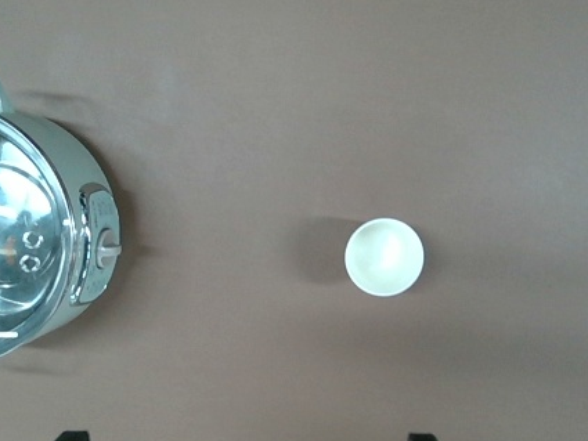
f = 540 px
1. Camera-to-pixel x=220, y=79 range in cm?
60.0 centimeters
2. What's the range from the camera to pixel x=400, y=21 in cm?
59.8 centimeters
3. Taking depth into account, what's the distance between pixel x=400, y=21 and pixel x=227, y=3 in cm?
18.8 centimeters
